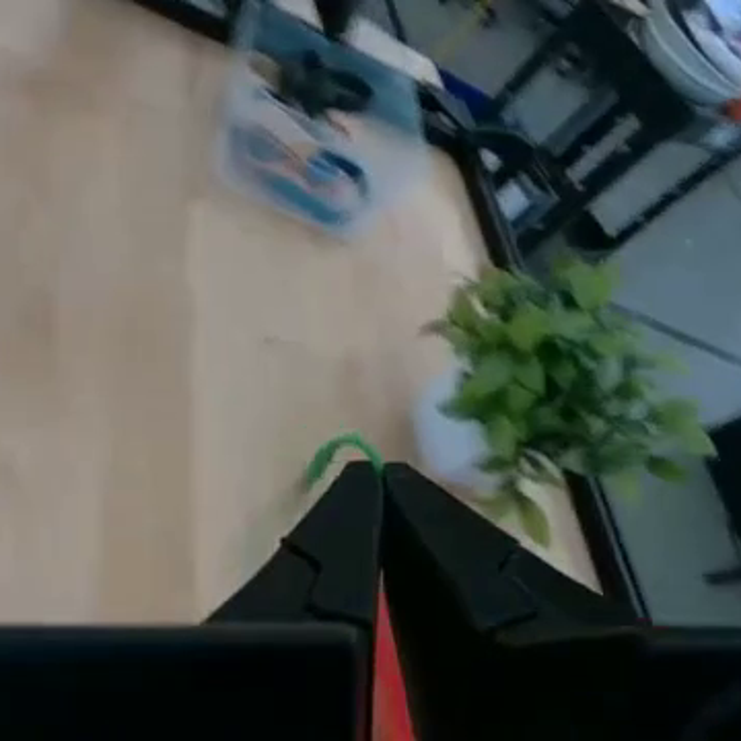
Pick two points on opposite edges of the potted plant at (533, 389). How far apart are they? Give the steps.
Real span ≈ 12.2 cm
Opposite edges: (471, 282), (582, 472)
Span in pixels = √((582 - 471)² + (472 - 282)²) = 220 px
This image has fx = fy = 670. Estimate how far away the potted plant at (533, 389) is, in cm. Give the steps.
Distance = focal length · real span / span in pixels = 670 · 12.2 / 220 = 37.2 cm
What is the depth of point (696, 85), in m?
1.56
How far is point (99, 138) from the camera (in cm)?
42.0
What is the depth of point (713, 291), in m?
3.32
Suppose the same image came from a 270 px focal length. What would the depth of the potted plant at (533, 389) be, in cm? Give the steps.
Distance = focal length · real span / span in pixels = 270 · 12.2 / 220 = 15.0 cm
